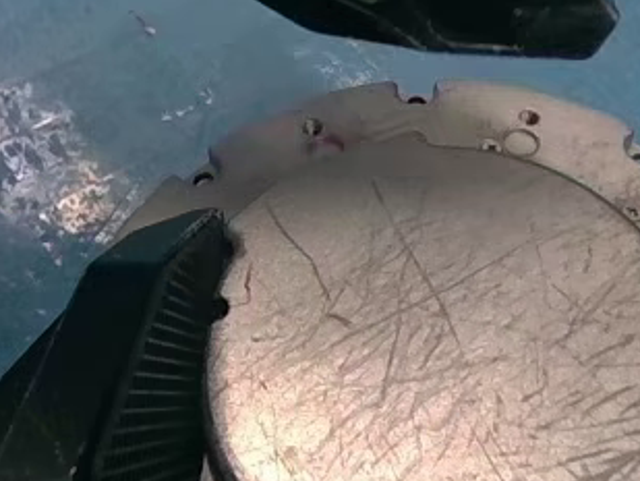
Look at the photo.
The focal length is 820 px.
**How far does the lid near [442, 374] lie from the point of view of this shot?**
0.086 m

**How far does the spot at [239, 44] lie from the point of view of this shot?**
0.187 m

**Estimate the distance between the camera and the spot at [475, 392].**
0.085 m

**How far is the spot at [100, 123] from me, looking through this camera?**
0.174 m

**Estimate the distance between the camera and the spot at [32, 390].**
0.070 m

